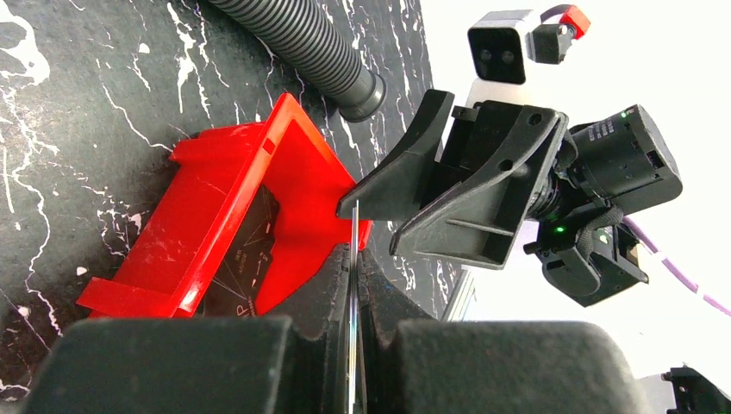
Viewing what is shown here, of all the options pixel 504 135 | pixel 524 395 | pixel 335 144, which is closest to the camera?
pixel 524 395

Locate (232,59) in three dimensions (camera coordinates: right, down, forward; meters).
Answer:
(-0.090, -0.107, 0.264)

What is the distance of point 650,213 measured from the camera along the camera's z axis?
586 millimetres

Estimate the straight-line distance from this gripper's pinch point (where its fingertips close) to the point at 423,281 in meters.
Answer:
0.46

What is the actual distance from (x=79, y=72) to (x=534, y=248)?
33.3cm

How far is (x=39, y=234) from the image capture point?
169 millimetres

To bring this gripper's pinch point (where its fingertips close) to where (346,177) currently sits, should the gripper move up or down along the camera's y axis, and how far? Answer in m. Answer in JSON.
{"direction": "up", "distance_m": 0.040}

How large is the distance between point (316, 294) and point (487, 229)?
6.45 inches

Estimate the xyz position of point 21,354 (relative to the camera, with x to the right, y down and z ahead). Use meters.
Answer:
(-0.151, 0.064, 0.165)

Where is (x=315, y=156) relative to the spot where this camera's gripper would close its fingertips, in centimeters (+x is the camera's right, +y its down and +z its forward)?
(-2.4, -5.1, 7.9)

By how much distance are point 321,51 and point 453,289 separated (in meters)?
0.57

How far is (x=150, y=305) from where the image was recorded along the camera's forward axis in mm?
149

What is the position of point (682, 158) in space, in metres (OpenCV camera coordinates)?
(0.468, -0.076, 0.531)

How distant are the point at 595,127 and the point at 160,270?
0.978 ft

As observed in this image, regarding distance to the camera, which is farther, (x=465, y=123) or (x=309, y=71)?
(x=309, y=71)

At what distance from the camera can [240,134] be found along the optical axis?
20.6 cm

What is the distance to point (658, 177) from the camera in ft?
0.83

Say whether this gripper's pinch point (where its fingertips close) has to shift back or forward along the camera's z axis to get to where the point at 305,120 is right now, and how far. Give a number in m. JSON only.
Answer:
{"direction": "forward", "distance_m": 0.060}

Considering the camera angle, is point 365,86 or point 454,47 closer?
point 365,86

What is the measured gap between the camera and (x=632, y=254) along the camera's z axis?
1.024 ft

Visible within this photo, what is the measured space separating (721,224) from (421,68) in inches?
19.82

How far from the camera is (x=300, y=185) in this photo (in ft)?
0.88

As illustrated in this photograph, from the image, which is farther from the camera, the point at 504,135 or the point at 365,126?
the point at 365,126

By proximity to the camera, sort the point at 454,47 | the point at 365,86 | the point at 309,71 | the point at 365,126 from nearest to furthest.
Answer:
the point at 309,71 → the point at 365,86 → the point at 365,126 → the point at 454,47

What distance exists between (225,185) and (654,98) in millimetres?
597

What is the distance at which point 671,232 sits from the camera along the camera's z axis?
58.5 centimetres

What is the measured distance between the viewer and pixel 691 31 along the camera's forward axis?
46.4cm
